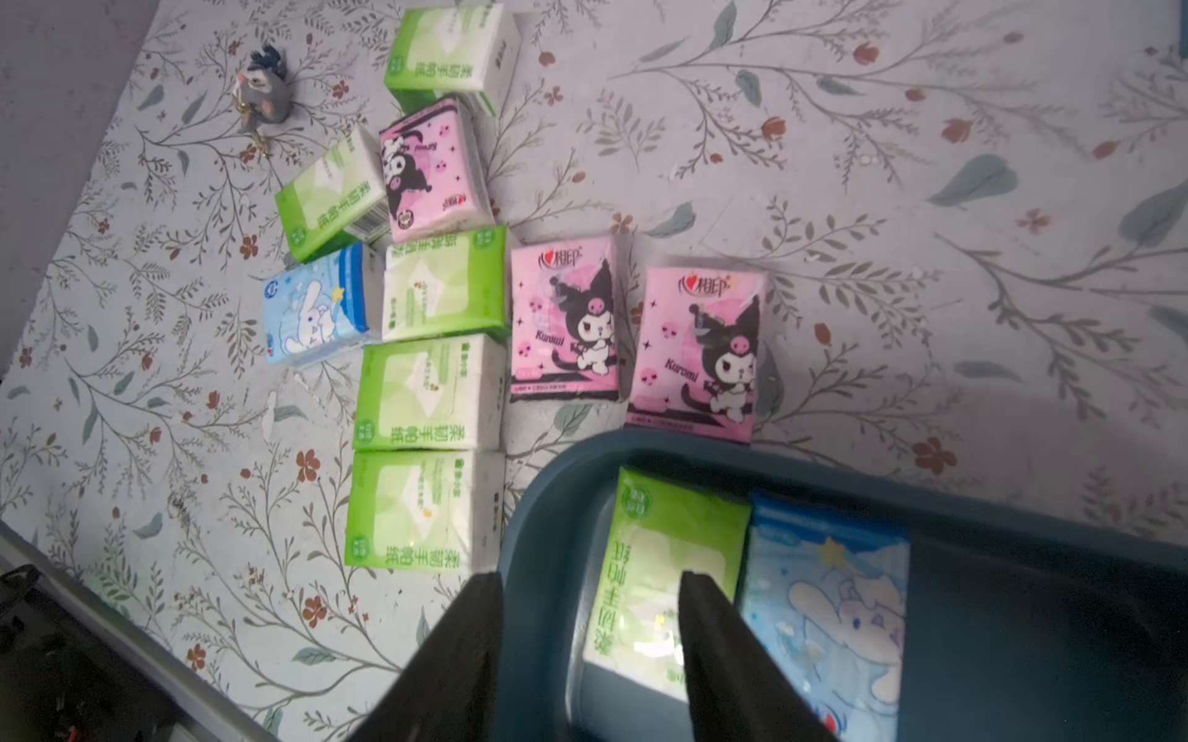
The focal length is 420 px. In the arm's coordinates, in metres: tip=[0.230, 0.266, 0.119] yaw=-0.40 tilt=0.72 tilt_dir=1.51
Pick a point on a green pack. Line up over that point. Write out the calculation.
Green pack: at (678, 529)
Where the gripper would land: (644, 542)
Offset right in the picture: about 0.013 m
Offset up in the picture: about 0.005 m
Picture right, in the arm's axes = (cos(yaw), sin(yaw)) = (cos(-0.40), sin(-0.40)) = (0.921, -0.389)
Picture up, in the arm's axes = (-sin(yaw), cos(yaw)) = (0.389, 0.921)
Move = offset right * picture right + offset up * picture up = 0.013 * (0.921, -0.389) + 0.005 * (0.389, 0.921) = (0.014, 0.000) m
New position = tip + move = (0.230, 0.266) + (0.014, 0.000) = (0.244, 0.266) m
Length of the move = sqrt(0.014^2 + 0.000^2) = 0.014 m
Lined up before the move (within 0.02 m)? 0.014 < 0.02, so yes
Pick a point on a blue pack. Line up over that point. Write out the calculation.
Blue pack: at (323, 300)
Where the gripper would land: (644, 542)
Offset right in the picture: about -0.183 m
Offset up in the picture: about 0.112 m
Picture right, in the arm's axes = (cos(yaw), sin(yaw)) = (cos(-0.40), sin(-0.40)) = (0.921, -0.389)
Picture up, in the arm's axes = (-sin(yaw), cos(yaw)) = (0.389, 0.921)
Move = offset right * picture right + offset up * picture up = -0.183 * (0.921, -0.389) + 0.112 * (0.389, 0.921) = (-0.125, 0.174) m
New position = tip + move = (0.230, 0.266) + (-0.125, 0.174) = (0.105, 0.440) m
Length of the move = sqrt((-0.125)^2 + 0.174^2) = 0.214 m
Lined up before the move (within 0.02 m)? 0.214 >= 0.02, so no
